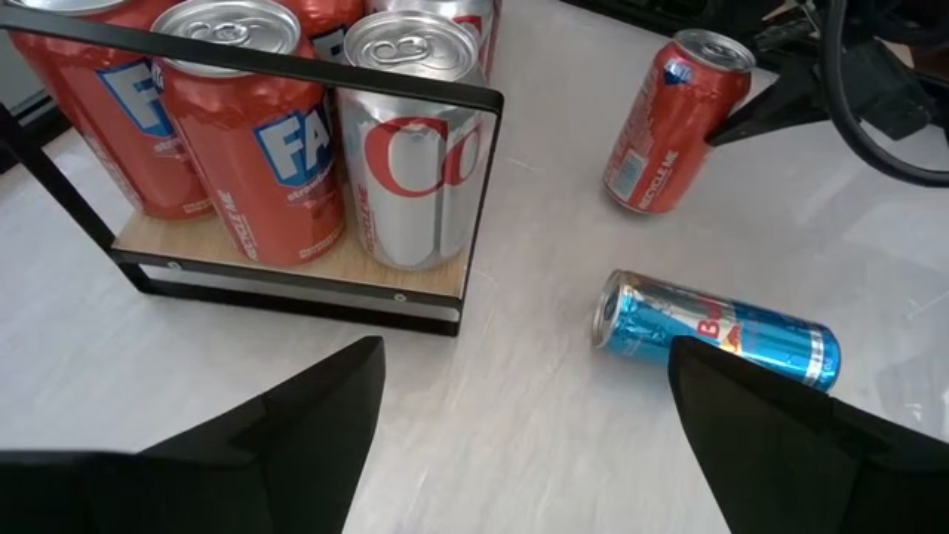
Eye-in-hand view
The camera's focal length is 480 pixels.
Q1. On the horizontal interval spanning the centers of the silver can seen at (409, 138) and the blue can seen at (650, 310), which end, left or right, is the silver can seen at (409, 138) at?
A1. left

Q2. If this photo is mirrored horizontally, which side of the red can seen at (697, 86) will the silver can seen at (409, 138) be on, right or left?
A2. right

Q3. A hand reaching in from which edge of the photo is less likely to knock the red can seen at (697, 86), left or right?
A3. left

